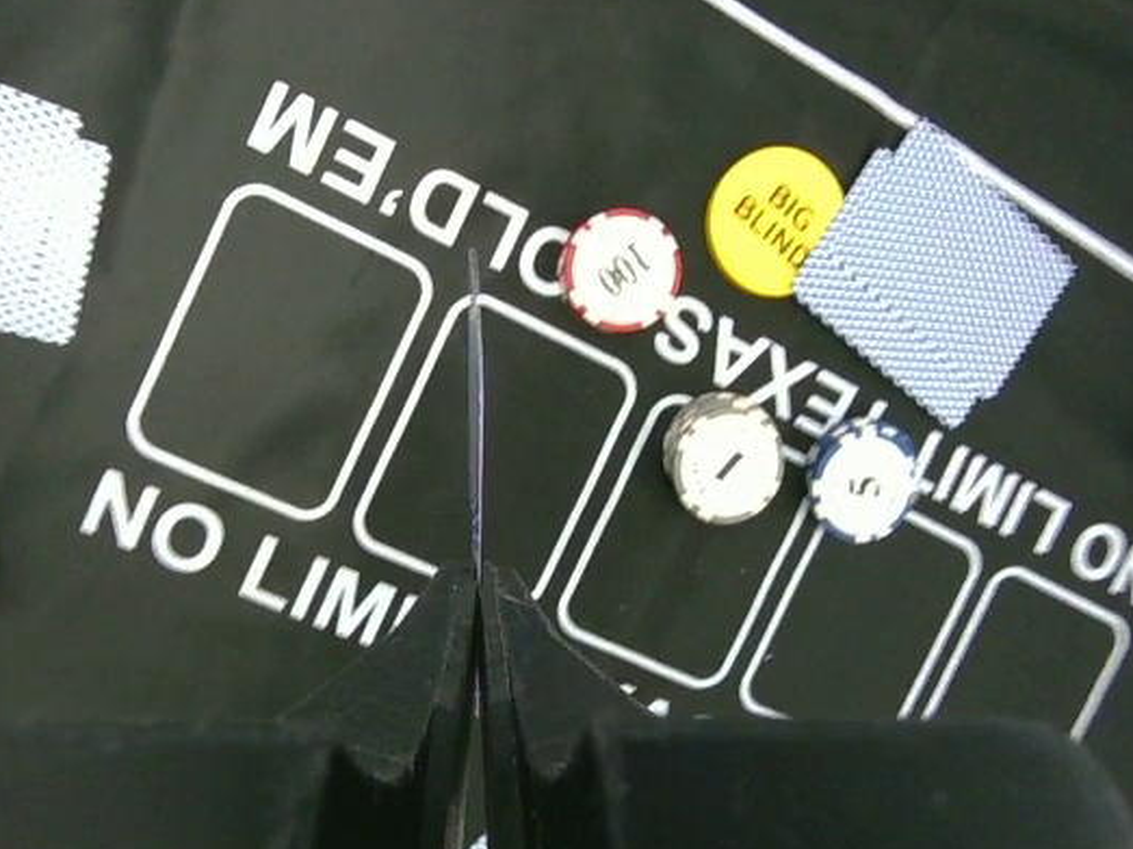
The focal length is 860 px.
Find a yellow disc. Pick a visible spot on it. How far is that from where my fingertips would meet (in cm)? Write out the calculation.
Where the fingertips would meet: at (476, 581), depth ≈ 14.9 cm
Yellow disc: at (770, 211), depth ≈ 29.4 cm
Forward = object depth - fingertip depth = 29.4 - 14.9 = 14.5 cm
Right of the fingertips ≈ 9.9 cm
Down from the fingertips ≈ -11.0 cm
Straight-line distance = √(forward² + right² + down²) = √(14.5² + 9.9² + (-11.0)²) = 20.7 cm
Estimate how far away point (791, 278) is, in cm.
29.9
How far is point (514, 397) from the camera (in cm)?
29.2
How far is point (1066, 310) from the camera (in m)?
0.323
